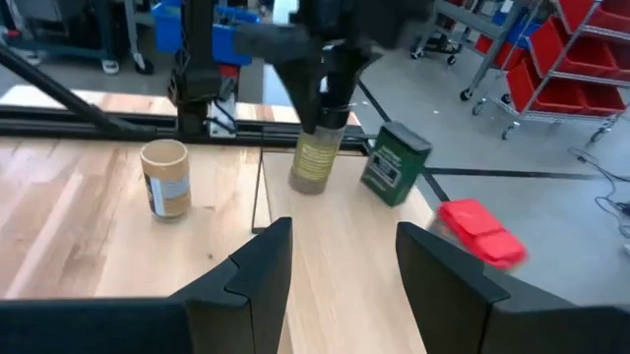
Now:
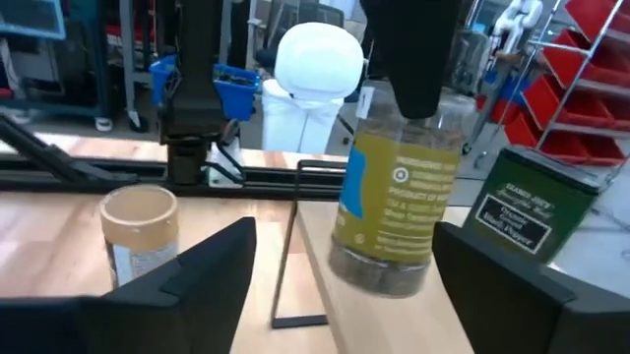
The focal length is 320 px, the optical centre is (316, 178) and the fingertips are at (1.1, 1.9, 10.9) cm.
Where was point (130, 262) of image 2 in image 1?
[161, 188]
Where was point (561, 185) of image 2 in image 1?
[406, 150]
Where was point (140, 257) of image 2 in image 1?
[166, 184]
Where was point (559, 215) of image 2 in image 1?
[404, 166]
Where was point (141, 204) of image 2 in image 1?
[165, 152]
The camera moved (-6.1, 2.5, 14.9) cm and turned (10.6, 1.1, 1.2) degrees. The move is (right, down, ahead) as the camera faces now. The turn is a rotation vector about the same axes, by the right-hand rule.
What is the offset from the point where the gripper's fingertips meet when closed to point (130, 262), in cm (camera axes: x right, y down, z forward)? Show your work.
Same point in image 1: (161, 188)
Lens distortion: small
Without the rotation = (161, 188) rotated by (-10.6, -1.1, -1.2) degrees = (150, 252)
Shift in x = 150 - 130 = 20 px
Pixels from centre = 150 - 316 = -166 px
Depth = (focal length × move right - pixels from centre × move ahead) / shift = (320 × (-6.1) - (-166) × 14.9) / 20 = (-1952 - (-2473.4)) / 20 = 521.4 / 20 = 26.1 cm
Right of the camera = (x - centre x) × depth / focal length = (130 - 316) × 26.1 / 320 = -15.2 cm
Down from the camera = (y - centre y) × depth / focal length = (262 - 178) × 26.1 / 320 = 6.9 cm
Offset = (right, down, depth) - fingertips = (-15.2, 6.9, 26.1) - (1.1, 1.9, 10.9) = (-16.3, 5.0, 15.2) cm
Would closing now pinch that exact spot? no
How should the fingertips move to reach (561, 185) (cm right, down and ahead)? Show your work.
Same point in image 1: (406, 150)
Lens distortion: small
Without the rotation = (406, 150) rotated by (-10.6, -1.1, -1.2) degrees = (399, 208)
Shift in x = 399 - 561 = -162 px
Pixels from centre = 399 - 316 = 83 px
Depth = (focal length × move right - pixels from centre × move ahead) / shift = (320 × (-6.1) - 83 × 14.9) / (-162) = (-1952 - 1236.7) / (-162) = -3188.7 / (-162) = 19.7 cm
Right of the camera ≈ 15.3 cm
Down from the camera ≈ 0.4 cm
Offset = (right, down, depth) - fingertips = (15.3, 0.4, 19.7) - (1.1, 1.9, 10.9) = (14.2, -1.5, 8.8) cm
Would closing now pinch that exact spot? no
